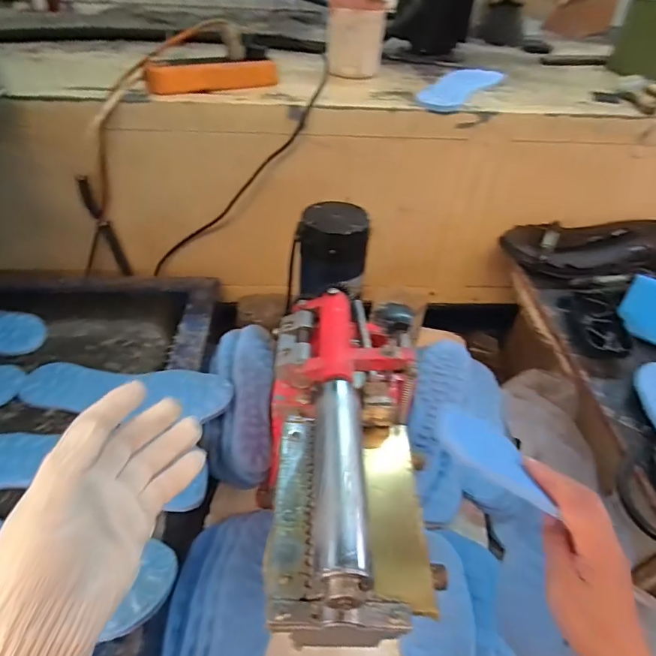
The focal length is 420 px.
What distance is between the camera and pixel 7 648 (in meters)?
0.195

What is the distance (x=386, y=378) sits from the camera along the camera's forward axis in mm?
436

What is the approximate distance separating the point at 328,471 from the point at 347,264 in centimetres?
29.1

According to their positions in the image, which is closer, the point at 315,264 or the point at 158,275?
the point at 315,264

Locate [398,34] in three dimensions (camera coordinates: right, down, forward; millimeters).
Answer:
(137, -575, 826)

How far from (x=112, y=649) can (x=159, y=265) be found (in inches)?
21.44

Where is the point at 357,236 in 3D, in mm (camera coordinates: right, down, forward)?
(36, -112, 519)

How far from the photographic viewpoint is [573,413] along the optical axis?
62.2cm

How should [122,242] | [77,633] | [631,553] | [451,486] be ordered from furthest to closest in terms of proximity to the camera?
[631,553]
[122,242]
[451,486]
[77,633]

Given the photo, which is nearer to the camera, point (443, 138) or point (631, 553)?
point (443, 138)

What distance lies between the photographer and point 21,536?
207mm

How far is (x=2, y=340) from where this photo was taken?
592mm

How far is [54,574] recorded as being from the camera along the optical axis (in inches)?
8.13

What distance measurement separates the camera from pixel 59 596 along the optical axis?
20.8cm

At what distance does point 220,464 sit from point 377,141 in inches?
19.63

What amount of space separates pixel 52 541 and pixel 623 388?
21.69 inches

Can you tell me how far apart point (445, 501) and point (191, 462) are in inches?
14.05

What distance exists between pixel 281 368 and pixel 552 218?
532 millimetres

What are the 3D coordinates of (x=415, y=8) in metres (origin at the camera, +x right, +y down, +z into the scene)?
(0.162, -0.591, 0.781)

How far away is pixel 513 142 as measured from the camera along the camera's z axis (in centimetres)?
61.8

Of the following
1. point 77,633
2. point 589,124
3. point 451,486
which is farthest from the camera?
point 589,124

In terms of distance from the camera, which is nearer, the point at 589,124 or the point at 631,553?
the point at 589,124

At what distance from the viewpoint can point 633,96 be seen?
0.622 metres
